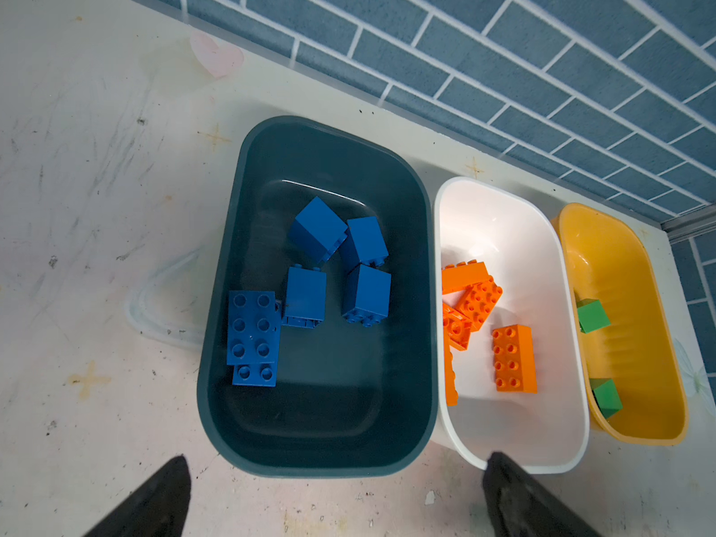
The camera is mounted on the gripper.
1. A caption banner slides in from one edge of the photo. From which edge, bottom or top, must it come to cover the small blue lego at <318, 230> before the small orange studded plastic brick at <513, 338>?
top
2. Suppose the small blue lego at <318, 230> is pushed on its left side, camera view. Does it slide toward the small orange studded plastic brick at <513, 338>?
yes
